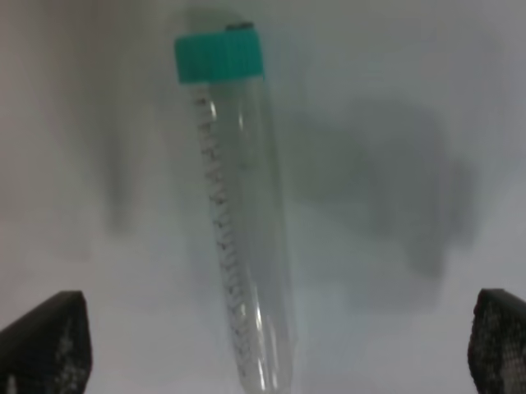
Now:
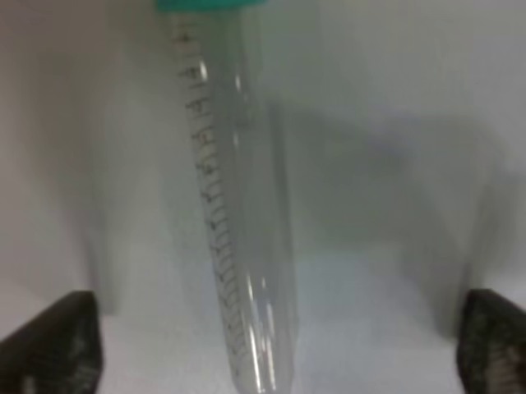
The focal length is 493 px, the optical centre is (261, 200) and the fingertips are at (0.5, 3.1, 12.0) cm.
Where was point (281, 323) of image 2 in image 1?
[281, 332]
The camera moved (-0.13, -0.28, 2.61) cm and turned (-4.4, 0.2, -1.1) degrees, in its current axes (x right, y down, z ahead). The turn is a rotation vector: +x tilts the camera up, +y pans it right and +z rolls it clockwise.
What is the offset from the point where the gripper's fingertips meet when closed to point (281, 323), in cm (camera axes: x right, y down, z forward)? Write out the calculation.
In image 1: (281, 332)
Lens distortion: small
Without the rotation = (281, 332) rotated by (4.4, -0.2, 1.1) degrees = (277, 292)
Shift in y = 292 - 323 = -31 px
Pixels from centre = 292 - 200 = 92 px
Depth = (focal length * move down - pixels from centre * move ahead) / shift = (493 * (-0.28) - 92 * 2.61) / (-31) = (-138.04 - 240.12) / (-31) = -378.16 / (-31) = 12.2 cm
Right of the camera = (x - centre x) * depth / focal length = (281 - 261) * 12.2 / 493 = 0.5 cm
Down from the camera = (y - centre y) * depth / focal length = (323 - 200) * 12.2 / 493 = 3.0 cm
From the fingertips = (right, down, depth) - fingertips = (0.5, 3.0, 12.2) - (0.5, 3.1, 12.0) = (0.0, -0.1, 0.2) cm
Between the fingers? yes
